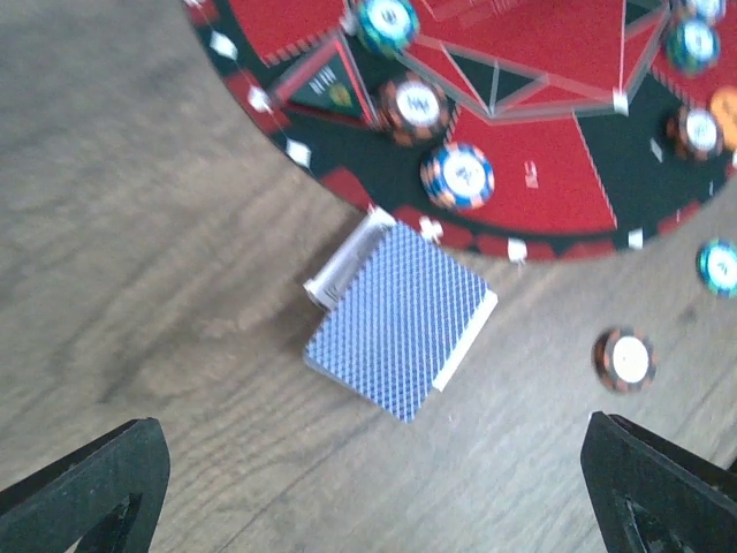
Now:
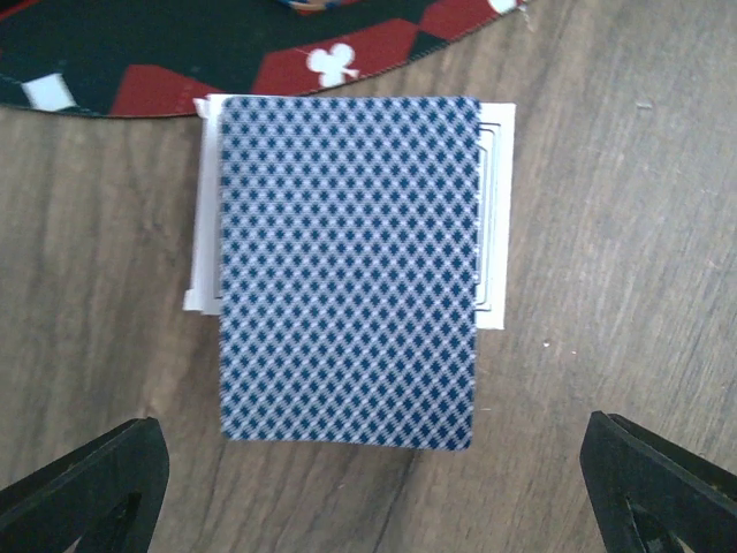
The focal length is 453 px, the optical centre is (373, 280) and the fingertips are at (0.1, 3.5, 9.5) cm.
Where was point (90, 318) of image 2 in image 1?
[239, 260]
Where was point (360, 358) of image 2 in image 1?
[385, 363]
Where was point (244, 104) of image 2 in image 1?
[397, 225]
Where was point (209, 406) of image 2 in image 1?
[268, 343]
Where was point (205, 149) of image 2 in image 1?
[361, 229]
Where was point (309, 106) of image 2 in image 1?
[421, 244]
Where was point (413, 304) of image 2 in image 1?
[421, 353]
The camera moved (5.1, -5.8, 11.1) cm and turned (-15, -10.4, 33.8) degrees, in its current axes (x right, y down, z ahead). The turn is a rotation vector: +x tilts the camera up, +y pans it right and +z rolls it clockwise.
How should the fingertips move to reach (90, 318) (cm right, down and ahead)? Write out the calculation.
Match in image 1: (239, 260)
Lens distortion: small
Without the rotation = (239, 260) rotated by (15, 10.4, -33.8) degrees = (296, 202)
Shift in x = 296 − 90 = 206 px
Pixels from centre = 296 − 373 = -77 px
Depth = (focal length × move right − pixels from centre × move ahead) / shift = (453 × 5.1 − (-77) × 11.1) / 206 = (2310.3 − (-854.7)) / 206 = 3165 / 206 = 15.4 cm
Right of the camera = (x − centre x) × depth / focal length = (90 − 373) × 15.4 / 453 = -9.6 cm
Down from the camera = (y − centre y) × depth / focal length = (318 − 280) × 15.4 / 453 = 1.3 cm
From the fingertips = (right, down, depth) − fingertips = (-9.6, 1.3, 15.4) − (0.1, 3.5, 9.5) = (-9.7, -2.2, 5.9) cm
Between the fingers? no
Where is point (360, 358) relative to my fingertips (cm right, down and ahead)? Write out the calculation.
Match in image 1: (385, 363)
Lens distortion: small
Without the rotation = (385, 363) rotated by (15, 10.4, -33.8) degrees = (475, 205)
Shift in y = 205 − 358 = -153 px
Pixels from centre = 205 − 280 = -75 px
Depth = (focal length × move down − pixels from centre × move ahead) / shift = (453 × (-5.8) − (-75) × 11.1) / (-153) = (-2627.4 − (-832.5)) / (-153) = -1794.9 / (-153) = 11.7 cm
Right of the camera = (x − centre x) × depth / focal length = (360 − 373) × 11.7 / 453 = -0.3 cm
Down from the camera = (y − centre y) × depth / focal length = (358 − 280) × 11.7 / 453 = 2.0 cm
From the fingertips = (right, down, depth) − fingertips = (-0.3, 2.0, 11.7) − (0.1, 3.5, 9.5) = (-0.4, -1.5, 2.2) cm
Between the fingers? no
